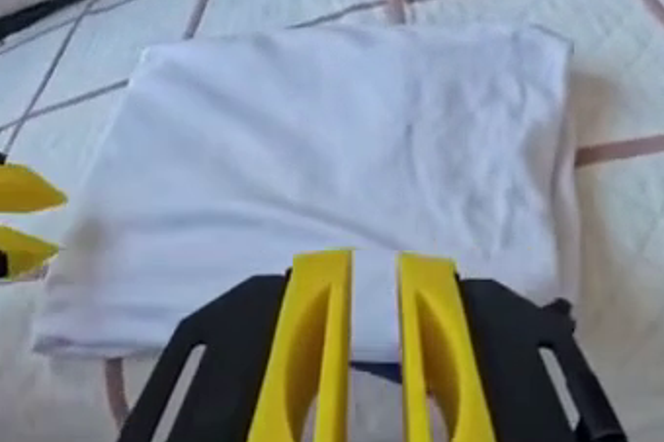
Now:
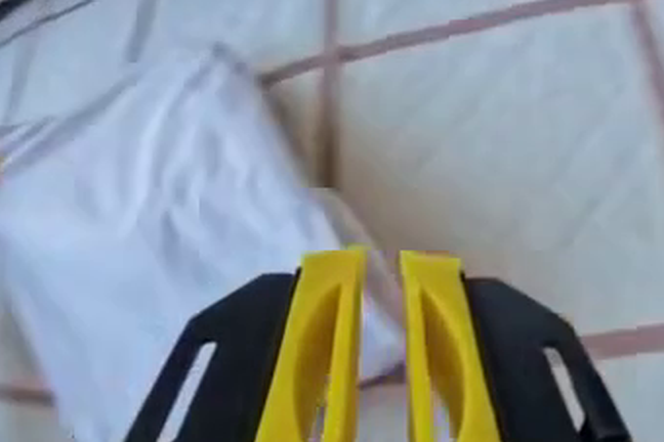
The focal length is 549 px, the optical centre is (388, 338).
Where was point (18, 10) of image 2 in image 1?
[59, 11]
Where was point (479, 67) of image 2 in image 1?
[516, 2]
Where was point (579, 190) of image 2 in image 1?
[610, 58]
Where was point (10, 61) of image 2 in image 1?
[47, 48]
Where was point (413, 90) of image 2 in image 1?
[465, 15]
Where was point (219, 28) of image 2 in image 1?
out of view
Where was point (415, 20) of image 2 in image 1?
out of view
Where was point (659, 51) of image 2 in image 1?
out of view
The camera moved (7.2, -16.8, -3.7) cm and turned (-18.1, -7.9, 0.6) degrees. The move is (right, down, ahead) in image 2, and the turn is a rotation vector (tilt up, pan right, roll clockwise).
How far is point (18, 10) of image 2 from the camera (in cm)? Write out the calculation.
In image 1: (59, 11)
Lens distortion: too large to triangulate
Depth ≈ 45.5 cm
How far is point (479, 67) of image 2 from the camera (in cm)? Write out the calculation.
In image 1: (516, 2)
Lens distortion: too large to triangulate
Depth ≈ 25.4 cm
